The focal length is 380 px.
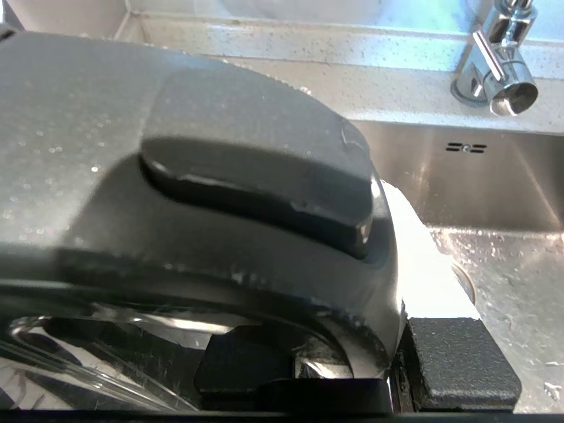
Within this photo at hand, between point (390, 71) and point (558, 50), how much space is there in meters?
0.209

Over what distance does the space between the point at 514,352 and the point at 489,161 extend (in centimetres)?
26.1

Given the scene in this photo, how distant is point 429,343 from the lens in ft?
0.242

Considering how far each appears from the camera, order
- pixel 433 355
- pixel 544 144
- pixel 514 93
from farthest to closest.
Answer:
pixel 544 144 > pixel 514 93 > pixel 433 355

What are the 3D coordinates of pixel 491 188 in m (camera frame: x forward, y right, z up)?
(0.514, 0.291, 0.032)

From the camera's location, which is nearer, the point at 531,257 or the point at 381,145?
the point at 381,145

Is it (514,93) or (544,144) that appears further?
(544,144)

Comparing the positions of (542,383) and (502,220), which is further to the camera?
(502,220)

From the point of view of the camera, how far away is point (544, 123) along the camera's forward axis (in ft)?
1.439

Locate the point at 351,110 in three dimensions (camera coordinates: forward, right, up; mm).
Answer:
(444, 82, 118)

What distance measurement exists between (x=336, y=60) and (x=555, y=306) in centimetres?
46.8

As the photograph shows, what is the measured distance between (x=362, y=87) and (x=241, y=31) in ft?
0.536

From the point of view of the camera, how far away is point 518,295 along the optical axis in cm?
53.9

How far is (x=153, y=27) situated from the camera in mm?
487

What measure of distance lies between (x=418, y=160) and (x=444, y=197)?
3.67 inches

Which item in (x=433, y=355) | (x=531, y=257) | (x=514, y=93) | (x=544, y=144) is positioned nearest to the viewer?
(x=433, y=355)

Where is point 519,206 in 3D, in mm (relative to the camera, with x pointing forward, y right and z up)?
(543, 351, 8)

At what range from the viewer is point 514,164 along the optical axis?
0.476 meters

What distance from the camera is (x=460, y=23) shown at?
1.441 feet

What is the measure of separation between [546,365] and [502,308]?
0.088 m

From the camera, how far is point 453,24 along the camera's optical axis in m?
0.443

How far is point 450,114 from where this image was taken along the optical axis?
1.459ft

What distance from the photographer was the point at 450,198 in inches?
21.21
